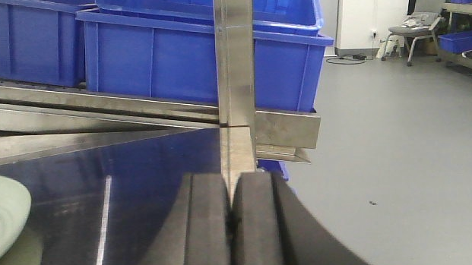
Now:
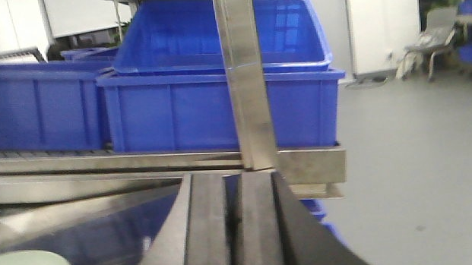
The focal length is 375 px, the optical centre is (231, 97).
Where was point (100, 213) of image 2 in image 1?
[66, 149]
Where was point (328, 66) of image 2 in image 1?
[318, 32]
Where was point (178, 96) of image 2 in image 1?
[161, 42]
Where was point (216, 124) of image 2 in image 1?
[196, 76]
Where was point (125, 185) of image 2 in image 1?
[96, 125]
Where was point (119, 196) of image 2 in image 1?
[88, 134]
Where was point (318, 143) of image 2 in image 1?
[295, 108]
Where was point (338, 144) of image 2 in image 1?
[314, 111]
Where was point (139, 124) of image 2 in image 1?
[117, 66]
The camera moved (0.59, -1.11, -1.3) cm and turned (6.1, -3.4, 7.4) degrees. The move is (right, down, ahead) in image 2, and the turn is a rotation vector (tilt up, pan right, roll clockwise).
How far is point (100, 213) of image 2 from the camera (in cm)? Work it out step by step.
In image 1: (66, 149)
Lens distortion: small
Without the rotation = (66, 149) rotated by (-6.1, 3.4, -7.4) degrees = (99, 208)
Parallax in y = 208 - 213 = -5 px, too small to triangulate
Depth ~ 62.0 cm
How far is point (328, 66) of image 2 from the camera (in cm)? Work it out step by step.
In image 1: (318, 32)
Lens distortion: small
Without the rotation = (318, 32) rotated by (-6.1, 3.4, -7.4) degrees = (334, 60)
Parallax in x = 334 - 328 = 6 px, too small to triangulate
Depth ~ 74.0 cm
